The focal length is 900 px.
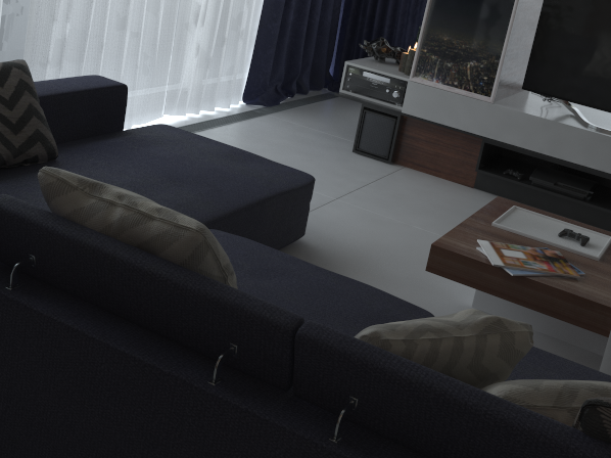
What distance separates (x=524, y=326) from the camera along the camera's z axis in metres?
1.89

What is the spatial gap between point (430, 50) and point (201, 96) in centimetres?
141

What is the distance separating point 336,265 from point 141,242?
1759 millimetres

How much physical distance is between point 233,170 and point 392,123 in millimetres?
1805

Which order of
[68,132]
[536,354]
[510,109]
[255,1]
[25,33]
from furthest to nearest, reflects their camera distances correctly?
[255,1], [510,109], [25,33], [68,132], [536,354]

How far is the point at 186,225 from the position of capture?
1929 mm

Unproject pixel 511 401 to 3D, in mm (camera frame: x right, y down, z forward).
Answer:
(377, 313, 1684)

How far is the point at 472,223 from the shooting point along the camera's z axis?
11.1 feet

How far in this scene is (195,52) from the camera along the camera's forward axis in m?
5.19

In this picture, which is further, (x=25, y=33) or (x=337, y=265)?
(x=25, y=33)

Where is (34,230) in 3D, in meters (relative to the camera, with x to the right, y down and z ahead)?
(-0.60, 0.00, 2.04)

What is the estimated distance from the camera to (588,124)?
4.70 metres

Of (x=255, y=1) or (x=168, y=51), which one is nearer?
(x=168, y=51)

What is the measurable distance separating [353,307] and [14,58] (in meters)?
2.51

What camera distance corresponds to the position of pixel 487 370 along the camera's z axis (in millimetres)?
1880

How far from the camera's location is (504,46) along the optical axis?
15.5ft

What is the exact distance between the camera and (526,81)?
4894mm

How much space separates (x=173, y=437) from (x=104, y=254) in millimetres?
404

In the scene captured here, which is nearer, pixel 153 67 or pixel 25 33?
pixel 25 33

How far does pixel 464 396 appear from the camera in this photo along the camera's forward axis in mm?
1643

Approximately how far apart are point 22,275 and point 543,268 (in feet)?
5.59

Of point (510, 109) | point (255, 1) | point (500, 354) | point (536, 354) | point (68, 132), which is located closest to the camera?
point (500, 354)

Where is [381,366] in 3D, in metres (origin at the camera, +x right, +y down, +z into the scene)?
(0.14, 0.25, 1.70)
